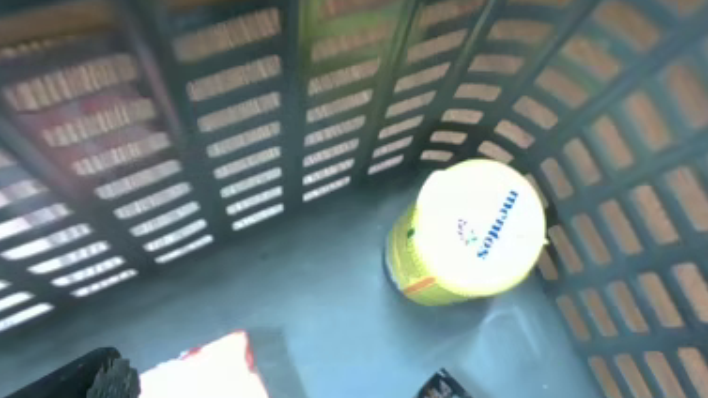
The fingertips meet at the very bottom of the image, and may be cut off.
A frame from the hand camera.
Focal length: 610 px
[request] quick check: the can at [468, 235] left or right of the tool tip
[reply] right
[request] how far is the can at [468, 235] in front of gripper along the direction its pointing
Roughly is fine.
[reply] 6 in
